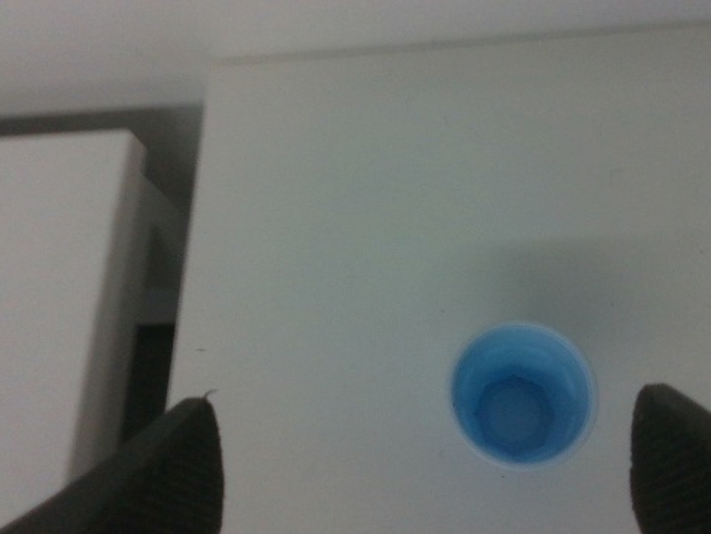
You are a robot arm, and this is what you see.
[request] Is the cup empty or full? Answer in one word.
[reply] Empty
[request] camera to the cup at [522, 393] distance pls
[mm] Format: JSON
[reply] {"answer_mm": 388}
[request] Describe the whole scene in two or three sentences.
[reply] A blue cup is seen from above on a plain, pale surface. Dark gripper fingers show at the lower left and right edges. Another white piece of furniture or equipment stands on the left, with a dark gap beside it.
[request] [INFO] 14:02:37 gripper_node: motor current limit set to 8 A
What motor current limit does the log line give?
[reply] 8 A
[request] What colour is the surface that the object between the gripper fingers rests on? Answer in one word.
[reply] White
